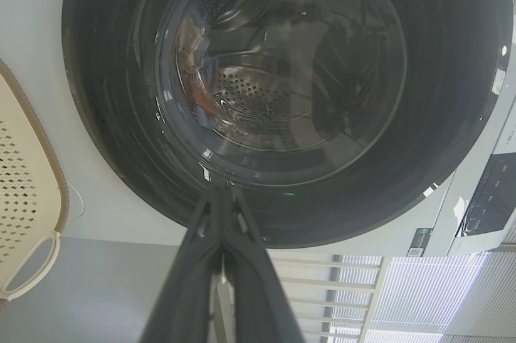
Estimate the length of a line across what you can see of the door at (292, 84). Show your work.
Physical size ≈ 46.5 cm
Endpoints: (69, 84), (493, 84)
Apparent size = 493 - 69 = 424 px
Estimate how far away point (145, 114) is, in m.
0.407
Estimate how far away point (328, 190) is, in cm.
41.3
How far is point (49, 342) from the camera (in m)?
0.588
